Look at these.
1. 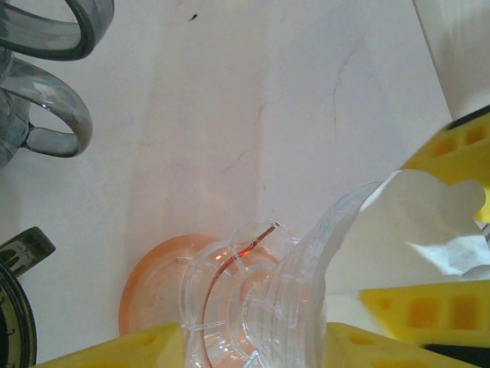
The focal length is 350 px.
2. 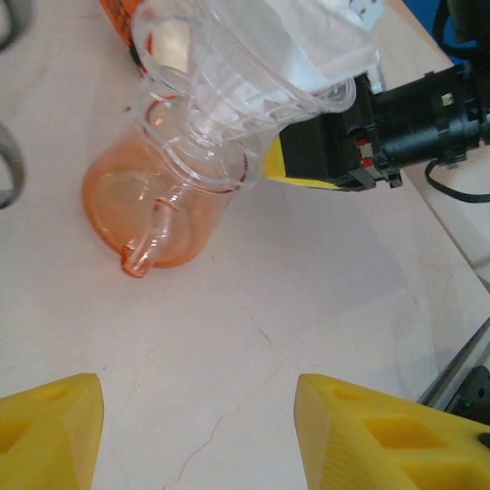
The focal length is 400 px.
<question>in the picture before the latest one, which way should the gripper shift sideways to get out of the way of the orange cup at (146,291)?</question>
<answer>right</answer>
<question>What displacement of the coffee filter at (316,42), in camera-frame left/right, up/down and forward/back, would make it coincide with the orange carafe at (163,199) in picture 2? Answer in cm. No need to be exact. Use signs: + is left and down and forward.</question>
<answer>+7, +6, +7</answer>
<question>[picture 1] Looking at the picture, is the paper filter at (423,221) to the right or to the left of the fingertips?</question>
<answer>right</answer>
